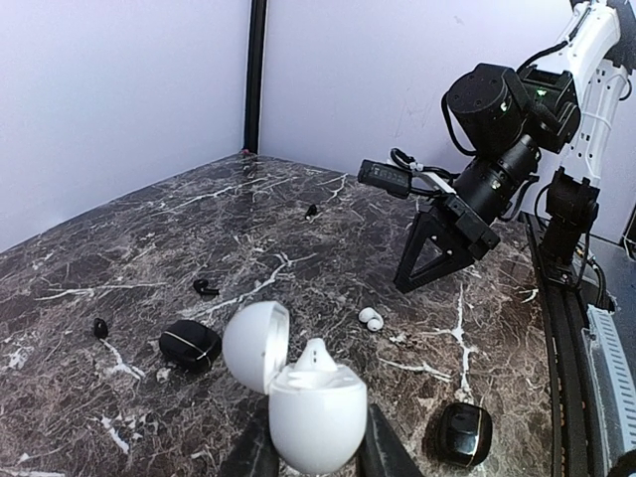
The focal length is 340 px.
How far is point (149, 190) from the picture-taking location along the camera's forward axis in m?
0.60

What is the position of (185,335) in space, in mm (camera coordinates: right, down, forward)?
(-106, 81, 269)

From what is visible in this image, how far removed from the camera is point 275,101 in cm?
86.2

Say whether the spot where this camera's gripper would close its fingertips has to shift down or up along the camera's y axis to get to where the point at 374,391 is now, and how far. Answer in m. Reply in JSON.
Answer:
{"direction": "down", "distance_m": 0.072}

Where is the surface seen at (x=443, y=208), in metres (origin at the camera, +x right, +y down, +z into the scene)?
(0.121, -0.029, 0.293)

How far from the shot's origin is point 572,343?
0.31m

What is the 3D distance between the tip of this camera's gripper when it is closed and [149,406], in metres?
0.20

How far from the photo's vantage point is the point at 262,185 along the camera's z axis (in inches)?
25.95

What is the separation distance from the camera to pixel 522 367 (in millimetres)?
284

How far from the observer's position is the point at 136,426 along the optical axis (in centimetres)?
20.8

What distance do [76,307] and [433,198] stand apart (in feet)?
1.27

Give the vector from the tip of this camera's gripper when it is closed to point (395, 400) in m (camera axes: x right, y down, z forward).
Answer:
(0.068, 0.078, 0.162)

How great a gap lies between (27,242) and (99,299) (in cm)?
22.6

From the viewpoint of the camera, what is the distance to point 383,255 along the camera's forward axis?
1.510ft

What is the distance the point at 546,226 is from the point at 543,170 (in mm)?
126

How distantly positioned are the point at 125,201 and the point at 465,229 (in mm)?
548

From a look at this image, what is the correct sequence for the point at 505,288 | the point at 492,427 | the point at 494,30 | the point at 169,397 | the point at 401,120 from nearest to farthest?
the point at 492,427 < the point at 169,397 < the point at 505,288 < the point at 494,30 < the point at 401,120

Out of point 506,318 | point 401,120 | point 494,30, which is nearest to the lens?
point 506,318

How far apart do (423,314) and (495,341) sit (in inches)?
3.42

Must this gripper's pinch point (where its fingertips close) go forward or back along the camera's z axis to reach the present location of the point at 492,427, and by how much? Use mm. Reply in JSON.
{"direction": "forward", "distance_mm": 114}

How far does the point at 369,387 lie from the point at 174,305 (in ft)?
0.69

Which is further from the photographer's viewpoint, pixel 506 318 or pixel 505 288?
pixel 505 288

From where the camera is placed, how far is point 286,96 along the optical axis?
84.0 centimetres

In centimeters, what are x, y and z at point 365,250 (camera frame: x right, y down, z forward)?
(7.6, 1.5, 46.7)

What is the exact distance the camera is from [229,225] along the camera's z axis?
0.50 metres

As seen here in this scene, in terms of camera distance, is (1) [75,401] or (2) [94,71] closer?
(1) [75,401]

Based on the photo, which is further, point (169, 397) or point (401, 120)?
point (401, 120)
